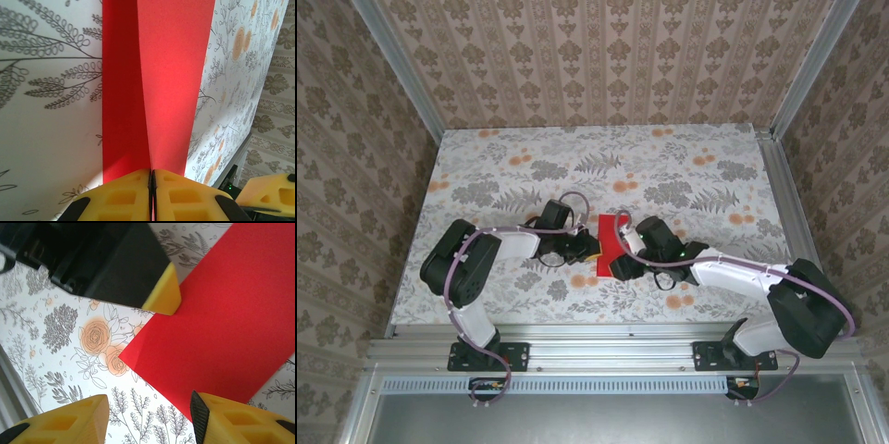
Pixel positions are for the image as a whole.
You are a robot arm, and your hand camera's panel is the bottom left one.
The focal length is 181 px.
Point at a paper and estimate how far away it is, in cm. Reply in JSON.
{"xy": [221, 324], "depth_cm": 14.6}
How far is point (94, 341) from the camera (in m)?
0.200
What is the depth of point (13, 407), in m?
0.230
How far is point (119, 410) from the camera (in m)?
0.173
